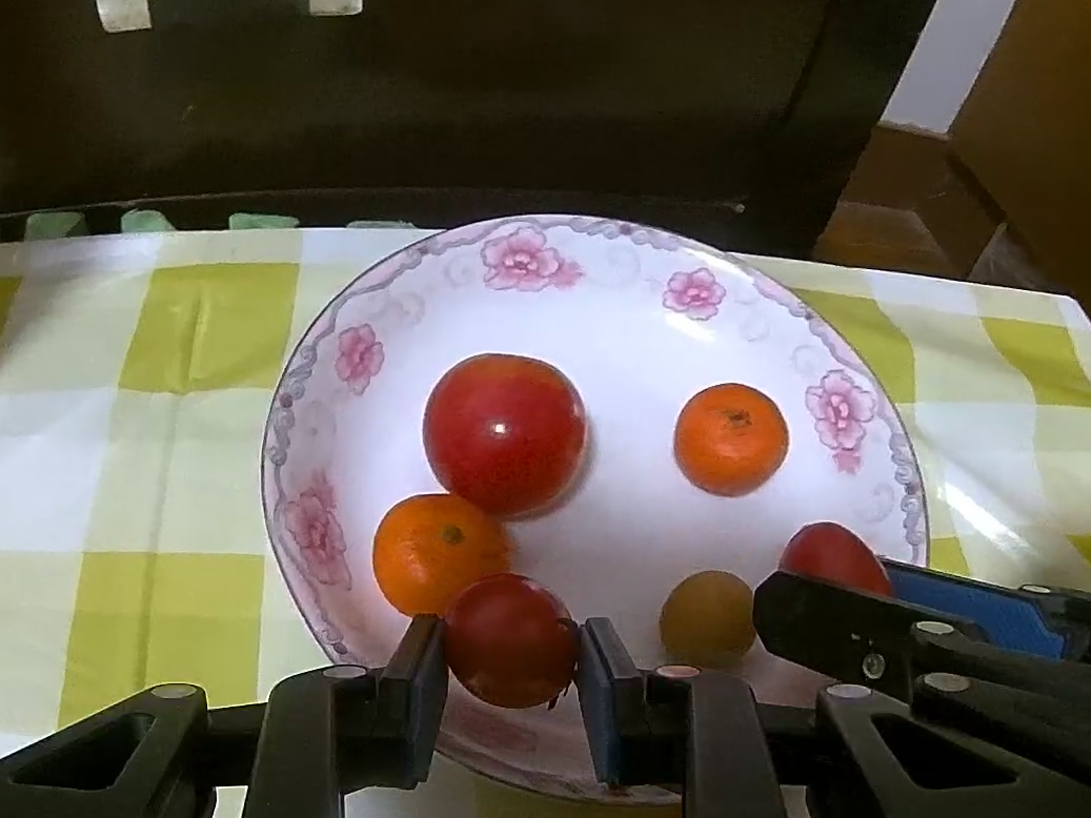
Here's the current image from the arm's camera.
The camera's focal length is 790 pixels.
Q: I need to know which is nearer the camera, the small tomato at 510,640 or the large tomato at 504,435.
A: small tomato
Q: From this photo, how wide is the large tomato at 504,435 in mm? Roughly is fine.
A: 43
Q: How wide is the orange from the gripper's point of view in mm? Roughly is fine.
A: 34
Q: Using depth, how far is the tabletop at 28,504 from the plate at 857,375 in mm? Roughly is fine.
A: 260
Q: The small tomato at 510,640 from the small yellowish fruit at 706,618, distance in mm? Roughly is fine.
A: 69
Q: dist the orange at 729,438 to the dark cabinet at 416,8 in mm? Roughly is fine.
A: 185
